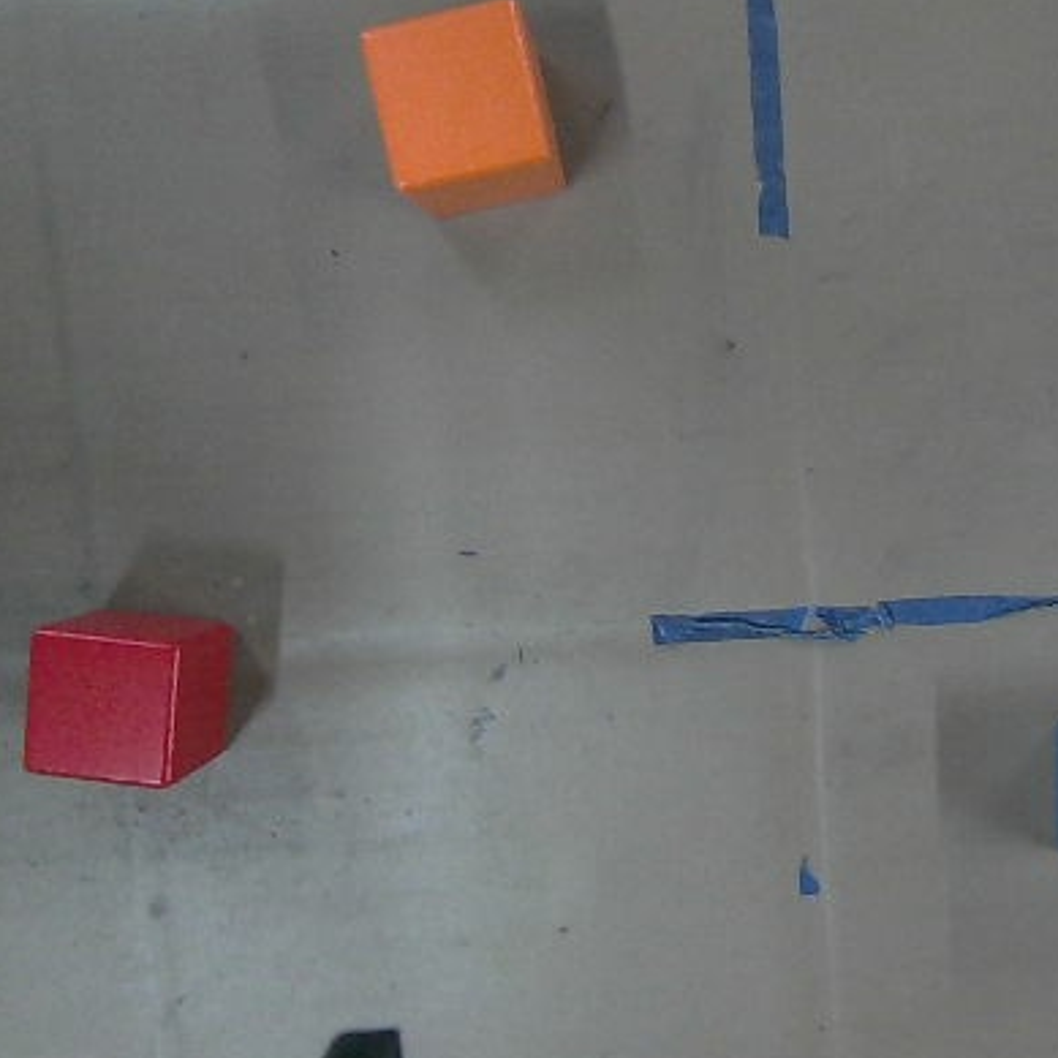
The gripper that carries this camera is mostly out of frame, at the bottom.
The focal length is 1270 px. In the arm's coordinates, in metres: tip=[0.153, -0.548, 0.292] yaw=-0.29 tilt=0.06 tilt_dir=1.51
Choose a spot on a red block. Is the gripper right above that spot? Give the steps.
Red block: pixel (129, 686)
Spot straight below the gripper: (737, 719)
Error right in the picture ≈ -0.198 m
Error up in the picture ≈ 0.022 m
Picture right, in the arm's axes = (cos(yaw), sin(yaw)) = (cos(-0.29), sin(-0.29)) = (0.958, -0.286)
Picture up, in the arm's axes = (-sin(yaw), cos(yaw)) = (0.286, 0.958)
Move = error right * picture right + error up * picture up = -0.198 * (0.958, -0.286) + 0.022 * (0.286, 0.958) = (-0.183, 0.078) m
Goal = tip + move = (0.153, -0.548) + (-0.183, 0.078) = (-0.030, -0.470) m
Distance to move = sqrt((-0.183)^2 + 0.078^2) = 0.199 m
Lined up (within 0.02 m)? 0.199 >= 0.02, so no
